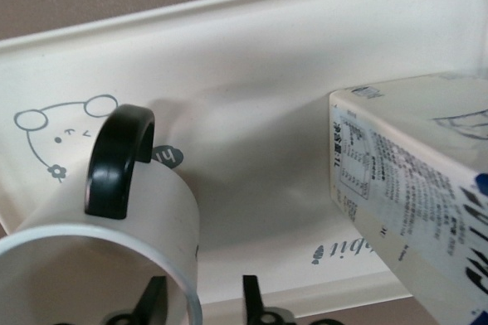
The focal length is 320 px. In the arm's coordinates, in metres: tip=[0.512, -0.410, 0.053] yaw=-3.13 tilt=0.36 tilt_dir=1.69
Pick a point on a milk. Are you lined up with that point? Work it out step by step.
Milk: pixel (421, 218)
Going straight down, the gripper lands at: (205, 294)
Gap right in the picture ≈ 0.091 m
Gap up in the picture ≈ 0.052 m
Picture right, in the arm's axes = (cos(yaw), sin(yaw)) = (cos(-3.13), sin(-3.13)) = (-1.000, -0.012)
Picture up, in the arm's axes = (-sin(yaw), cos(yaw)) = (0.012, -1.000)
Move = gap right * picture right + gap up * picture up = 0.091 * (-1.000, -0.012) + 0.052 * (0.012, -1.000) = (-0.090, -0.053) m
Target = tip + move = (0.512, -0.410) + (-0.090, -0.053) = (0.422, -0.463) m
Length of the move = sqrt((-0.090)^2 + (-0.053)^2) = 0.104 m
Lined up (within 0.02 m)? 0.104 >= 0.02, so no
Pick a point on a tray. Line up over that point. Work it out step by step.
Tray: pixel (247, 78)
Going straight down, the gripper lands at: (205, 294)
Gap right in the picture ≈ 0.027 m
Gap up in the picture ≈ 0.097 m
Picture right, in the arm's axes = (cos(yaw), sin(yaw)) = (cos(-3.13), sin(-3.13)) = (-1.000, -0.012)
Picture up, in the arm's axes = (-sin(yaw), cos(yaw)) = (0.012, -1.000)
Move = gap right * picture right + gap up * picture up = 0.027 * (-1.000, -0.012) + 0.097 * (0.012, -1.000) = (-0.026, -0.097) m
Target = tip + move = (0.512, -0.410) + (-0.026, -0.097) = (0.486, -0.507) m
Length of the move = sqrt((-0.026)^2 + (-0.097)^2) = 0.100 m
Lined up before the move (within 0.02 m)? 0.100 >= 0.02, so no
